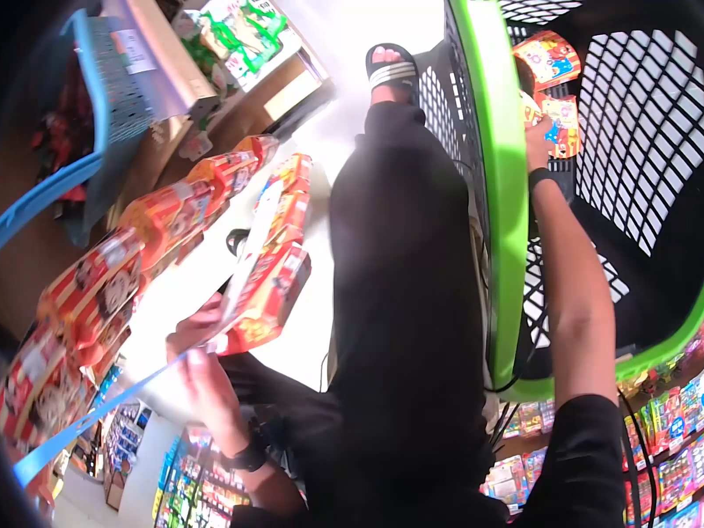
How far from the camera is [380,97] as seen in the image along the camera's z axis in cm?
48.4

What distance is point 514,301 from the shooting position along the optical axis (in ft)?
0.594

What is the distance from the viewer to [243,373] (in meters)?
0.481

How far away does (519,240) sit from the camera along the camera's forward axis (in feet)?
0.498

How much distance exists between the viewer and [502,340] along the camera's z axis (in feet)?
0.671

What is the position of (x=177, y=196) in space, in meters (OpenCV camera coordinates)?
(-0.206, -0.080, 0.262)

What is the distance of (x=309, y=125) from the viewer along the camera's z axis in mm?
628

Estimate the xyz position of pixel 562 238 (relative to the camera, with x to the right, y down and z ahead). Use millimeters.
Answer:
(217, -30, 219)

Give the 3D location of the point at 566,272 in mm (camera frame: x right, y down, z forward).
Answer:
(208, 6, 204)

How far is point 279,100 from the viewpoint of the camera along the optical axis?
1.579 ft

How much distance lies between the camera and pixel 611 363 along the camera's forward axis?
137mm

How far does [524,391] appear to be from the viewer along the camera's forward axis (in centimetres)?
23.7
